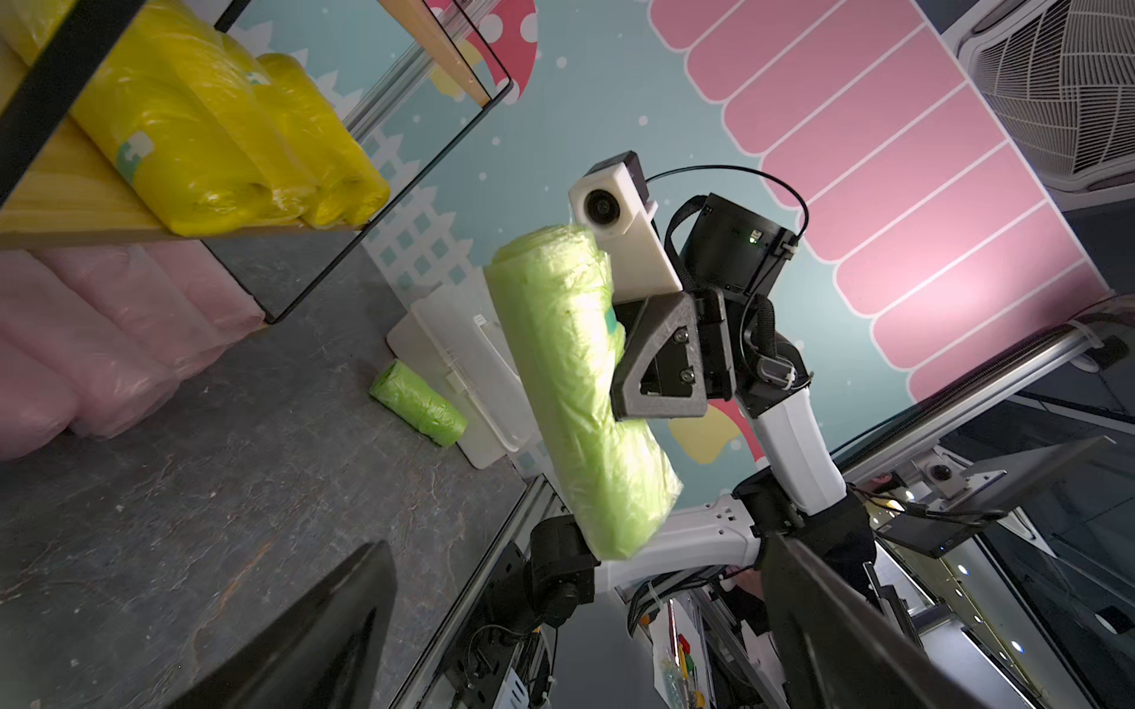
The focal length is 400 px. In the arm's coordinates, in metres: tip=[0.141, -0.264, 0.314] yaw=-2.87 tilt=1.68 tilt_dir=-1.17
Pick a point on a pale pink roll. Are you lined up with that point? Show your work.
Pale pink roll: pixel (104, 375)
Going straight down, the gripper lands: below the image
Offset right in the image: about -0.181 m
Offset up in the image: about 0.158 m
Image right, in the arm's axes = (cos(yaw), sin(yaw)) = (cos(-2.87), sin(-2.87)) = (-0.963, -0.268)
Image up, in the arm's axes = (-sin(yaw), cos(yaw)) = (0.268, -0.963)
Move = offset right * image right + offset up * image up = -0.181 * (-0.963, -0.268) + 0.158 * (0.268, -0.963) = (0.217, -0.104) m
Goal = tip + move = (0.141, -0.264) + (0.217, -0.104) = (0.358, -0.368) m
Length of the move = sqrt(0.217^2 + (-0.104)^2) = 0.241 m
Lined up (within 0.02 m)? 0.241 >= 0.02, so no
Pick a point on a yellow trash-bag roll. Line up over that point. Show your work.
Yellow trash-bag roll: pixel (352, 185)
Going straight down, the gripper lands: below the image
Offset right in the image: about -0.191 m
Offset up in the image: about 0.272 m
Image right, in the arm's axes = (cos(yaw), sin(yaw)) = (cos(-2.87), sin(-2.87)) = (-0.963, -0.268)
Image up, in the arm's axes = (-sin(yaw), cos(yaw)) = (0.268, -0.963)
Move = offset right * image right + offset up * image up = -0.191 * (-0.963, -0.268) + 0.272 * (0.268, -0.963) = (0.257, -0.211) m
Goal = tip + move = (0.141, -0.264) + (0.257, -0.211) = (0.398, -0.475) m
Length of the move = sqrt(0.257^2 + (-0.211)^2) = 0.333 m
Already lined up (within 0.02 m)? 0.333 >= 0.02, so no
